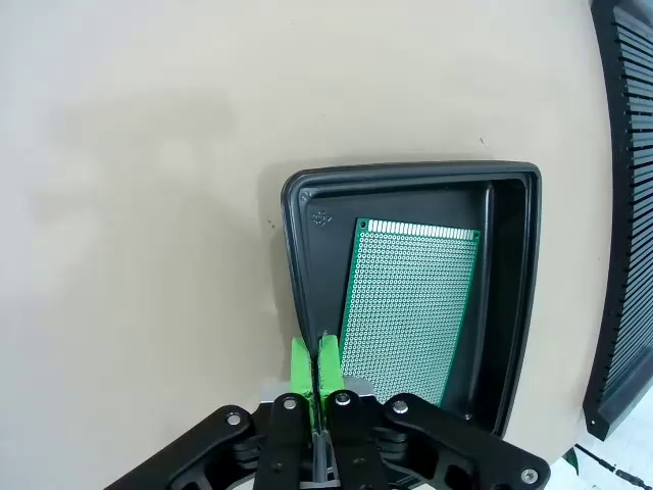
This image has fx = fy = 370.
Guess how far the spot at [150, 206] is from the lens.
approx. 0.133 metres
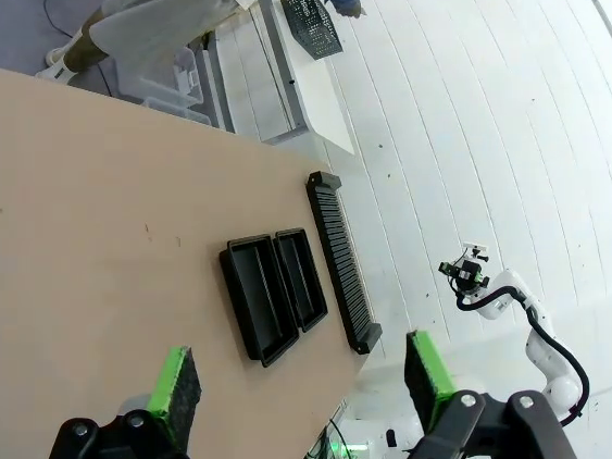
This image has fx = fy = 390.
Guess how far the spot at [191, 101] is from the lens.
approx. 2.081 metres
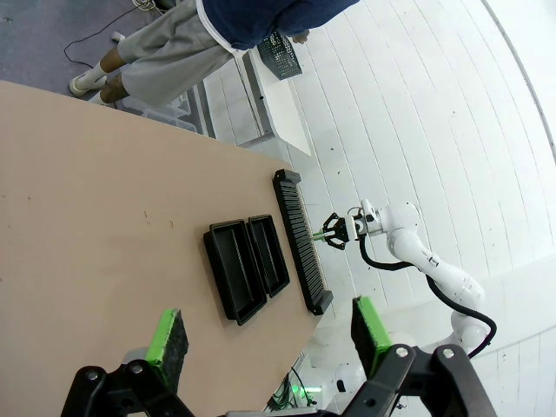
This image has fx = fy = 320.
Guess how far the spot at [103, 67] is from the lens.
approx. 1.200 metres
